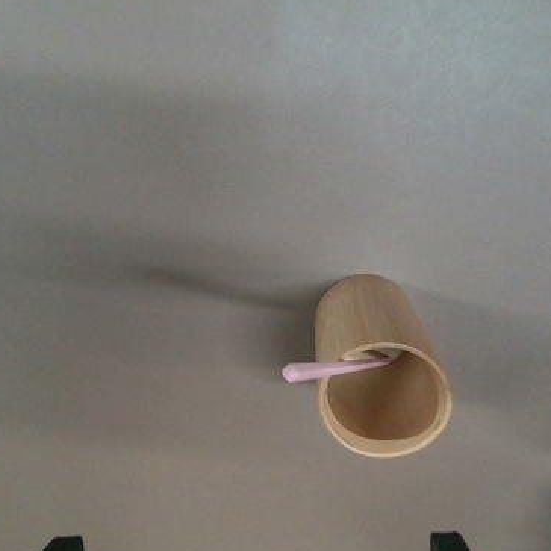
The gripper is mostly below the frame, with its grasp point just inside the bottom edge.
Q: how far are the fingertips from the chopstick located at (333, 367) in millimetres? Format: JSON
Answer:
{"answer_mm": 187}
